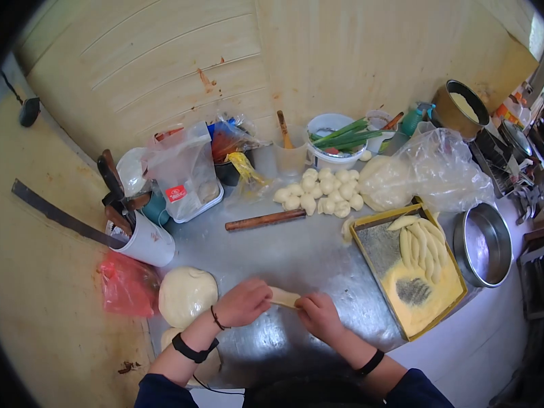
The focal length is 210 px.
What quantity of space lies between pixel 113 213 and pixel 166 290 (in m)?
0.295

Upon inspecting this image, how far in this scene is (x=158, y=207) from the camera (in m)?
0.597

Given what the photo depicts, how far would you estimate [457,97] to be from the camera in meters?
0.526

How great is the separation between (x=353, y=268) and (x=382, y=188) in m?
0.244

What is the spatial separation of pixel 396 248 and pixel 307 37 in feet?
2.131

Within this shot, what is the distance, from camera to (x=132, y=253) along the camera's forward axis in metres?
0.434

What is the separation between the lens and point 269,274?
56.6 cm

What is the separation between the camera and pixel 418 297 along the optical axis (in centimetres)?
46.7

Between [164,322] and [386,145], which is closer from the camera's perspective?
[164,322]

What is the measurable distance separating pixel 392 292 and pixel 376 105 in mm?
670

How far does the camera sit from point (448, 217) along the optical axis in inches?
23.30

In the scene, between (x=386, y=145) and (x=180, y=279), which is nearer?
(x=180, y=279)

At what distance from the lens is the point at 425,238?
0.486m

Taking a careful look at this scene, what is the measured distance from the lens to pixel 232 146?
562 mm

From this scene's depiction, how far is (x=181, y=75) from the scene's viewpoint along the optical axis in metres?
0.435

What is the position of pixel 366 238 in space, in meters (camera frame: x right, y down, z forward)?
(0.280, 0.103, 0.575)

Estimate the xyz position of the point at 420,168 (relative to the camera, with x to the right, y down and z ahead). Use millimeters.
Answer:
(439, -108, 498)

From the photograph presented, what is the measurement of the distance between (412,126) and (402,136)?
0.222 feet

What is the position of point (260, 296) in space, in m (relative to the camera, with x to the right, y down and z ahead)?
(-0.024, 0.173, 0.364)

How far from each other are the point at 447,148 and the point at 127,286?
3.455 feet
